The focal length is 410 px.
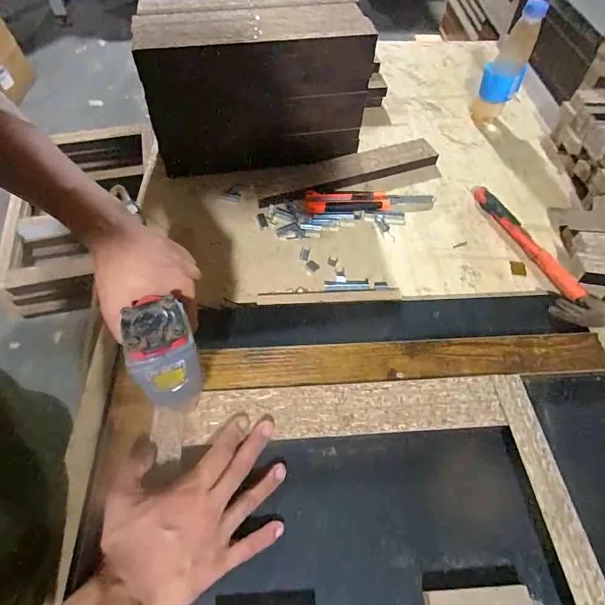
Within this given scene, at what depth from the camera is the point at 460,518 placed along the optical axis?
0.391 metres

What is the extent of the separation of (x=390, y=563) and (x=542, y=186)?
23.83 inches

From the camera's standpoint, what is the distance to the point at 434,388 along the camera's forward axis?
0.432m

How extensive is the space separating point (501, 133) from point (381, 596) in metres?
0.753

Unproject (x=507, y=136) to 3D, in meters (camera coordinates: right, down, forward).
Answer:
(0.383, -0.313, 0.757)

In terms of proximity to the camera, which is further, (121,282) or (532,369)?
(532,369)

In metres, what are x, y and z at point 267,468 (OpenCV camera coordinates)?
(-0.034, 0.155, 0.403)

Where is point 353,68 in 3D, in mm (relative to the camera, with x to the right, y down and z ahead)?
(72, -327, 548)

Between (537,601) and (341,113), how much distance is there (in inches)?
23.88

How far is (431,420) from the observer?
0.414 meters

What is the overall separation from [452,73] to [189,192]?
66.7 cm

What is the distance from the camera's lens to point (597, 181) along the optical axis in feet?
1.999

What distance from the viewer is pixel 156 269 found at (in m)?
0.323

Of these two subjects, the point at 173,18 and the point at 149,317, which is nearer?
the point at 149,317

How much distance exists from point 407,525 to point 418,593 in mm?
48

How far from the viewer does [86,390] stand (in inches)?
17.92

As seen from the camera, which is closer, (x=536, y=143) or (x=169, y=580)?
(x=169, y=580)

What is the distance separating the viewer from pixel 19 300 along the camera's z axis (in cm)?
93.4

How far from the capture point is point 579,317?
0.496 meters

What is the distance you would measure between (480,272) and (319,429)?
32.1cm

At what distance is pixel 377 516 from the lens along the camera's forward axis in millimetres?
395

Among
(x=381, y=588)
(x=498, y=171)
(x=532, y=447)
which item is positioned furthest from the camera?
(x=498, y=171)

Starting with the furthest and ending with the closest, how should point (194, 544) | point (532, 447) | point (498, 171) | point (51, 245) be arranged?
point (51, 245), point (498, 171), point (532, 447), point (194, 544)
